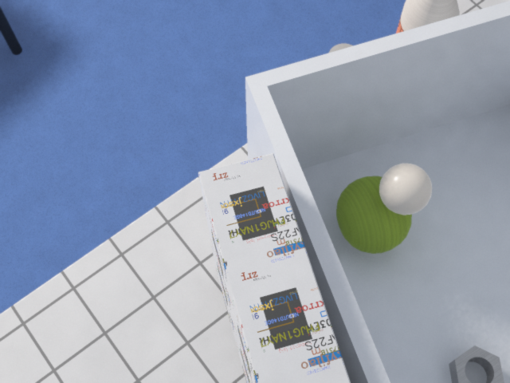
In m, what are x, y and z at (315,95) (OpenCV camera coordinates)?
(0.050, -0.079, 0.563)

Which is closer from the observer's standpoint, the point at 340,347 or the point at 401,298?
the point at 340,347

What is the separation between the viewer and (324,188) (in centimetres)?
67.4

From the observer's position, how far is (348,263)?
64.0 centimetres

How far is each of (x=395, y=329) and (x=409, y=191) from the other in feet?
0.455

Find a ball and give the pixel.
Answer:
[406,188]

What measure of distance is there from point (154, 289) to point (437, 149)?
314 millimetres

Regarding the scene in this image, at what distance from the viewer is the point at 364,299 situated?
2.053 feet

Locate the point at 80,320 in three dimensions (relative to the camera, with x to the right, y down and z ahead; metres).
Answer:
(-0.160, 0.118, 0.623)

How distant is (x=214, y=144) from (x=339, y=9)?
1.740ft

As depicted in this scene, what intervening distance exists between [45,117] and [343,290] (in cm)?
140.9

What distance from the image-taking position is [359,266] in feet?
2.097

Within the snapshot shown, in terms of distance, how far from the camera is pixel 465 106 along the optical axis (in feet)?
2.235

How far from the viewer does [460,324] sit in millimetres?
615

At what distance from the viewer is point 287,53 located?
1792 millimetres

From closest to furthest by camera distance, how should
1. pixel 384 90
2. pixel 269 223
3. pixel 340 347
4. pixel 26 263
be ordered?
pixel 269 223 < pixel 340 347 < pixel 384 90 < pixel 26 263

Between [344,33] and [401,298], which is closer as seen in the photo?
[401,298]

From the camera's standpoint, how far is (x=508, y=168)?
68.2 centimetres
